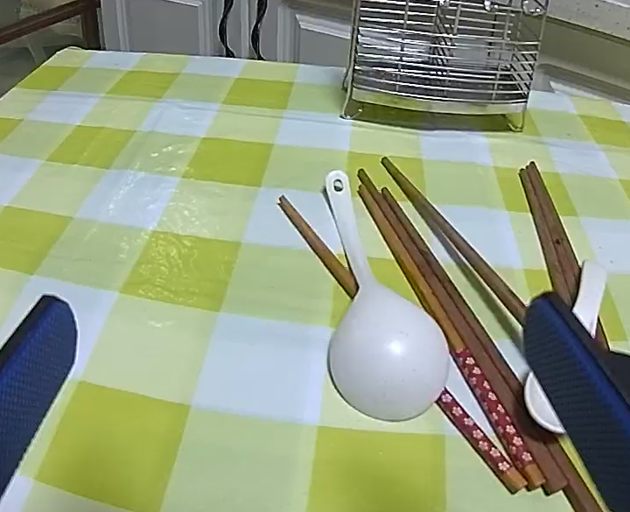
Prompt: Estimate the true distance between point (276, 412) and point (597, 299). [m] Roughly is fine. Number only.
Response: 0.18

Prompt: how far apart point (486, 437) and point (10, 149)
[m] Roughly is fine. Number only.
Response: 0.39

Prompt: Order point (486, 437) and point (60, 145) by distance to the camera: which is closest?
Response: point (486, 437)

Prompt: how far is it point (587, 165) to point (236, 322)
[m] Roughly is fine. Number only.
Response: 0.31

